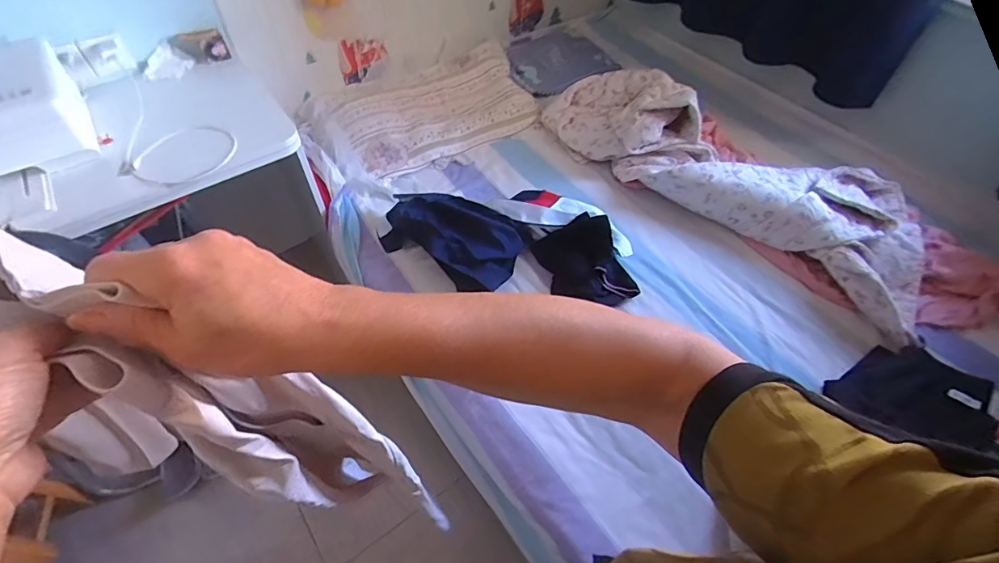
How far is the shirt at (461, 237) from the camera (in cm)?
122.9
